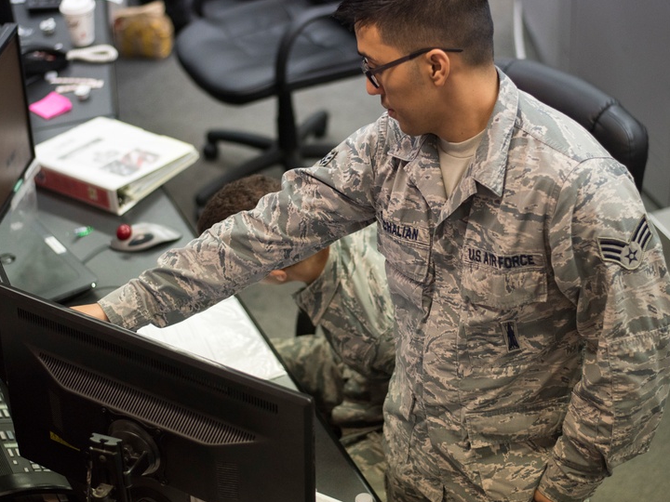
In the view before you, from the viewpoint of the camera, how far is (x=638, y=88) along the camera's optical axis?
334cm

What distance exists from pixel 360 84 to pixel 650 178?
148 centimetres

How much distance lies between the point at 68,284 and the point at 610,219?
47.2 inches

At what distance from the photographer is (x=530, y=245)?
1397 millimetres

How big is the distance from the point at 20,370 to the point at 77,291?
26.3 inches

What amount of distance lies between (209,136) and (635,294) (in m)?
2.74

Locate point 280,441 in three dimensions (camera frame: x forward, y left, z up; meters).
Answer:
(1.16, 0.07, -0.24)

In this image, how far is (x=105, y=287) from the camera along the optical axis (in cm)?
206

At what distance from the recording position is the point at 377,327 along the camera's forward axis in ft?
6.42

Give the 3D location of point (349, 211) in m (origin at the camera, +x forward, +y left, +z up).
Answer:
(1.61, -0.02, 0.07)

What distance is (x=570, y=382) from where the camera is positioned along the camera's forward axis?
1579mm

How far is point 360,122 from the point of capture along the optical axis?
407cm

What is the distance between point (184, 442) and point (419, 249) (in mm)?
506

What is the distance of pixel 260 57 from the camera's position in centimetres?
337

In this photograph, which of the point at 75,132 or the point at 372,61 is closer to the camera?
the point at 372,61

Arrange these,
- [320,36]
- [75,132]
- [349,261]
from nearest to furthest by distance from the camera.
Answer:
[349,261], [75,132], [320,36]

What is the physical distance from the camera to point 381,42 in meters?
1.37

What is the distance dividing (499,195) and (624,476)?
57.9 inches

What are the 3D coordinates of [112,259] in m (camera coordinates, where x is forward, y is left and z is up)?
(2.15, 0.53, -0.02)

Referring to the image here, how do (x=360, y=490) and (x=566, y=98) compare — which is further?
(x=566, y=98)

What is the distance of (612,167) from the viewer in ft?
4.50

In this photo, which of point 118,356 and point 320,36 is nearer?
point 118,356

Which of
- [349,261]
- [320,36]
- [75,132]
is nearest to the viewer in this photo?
[349,261]
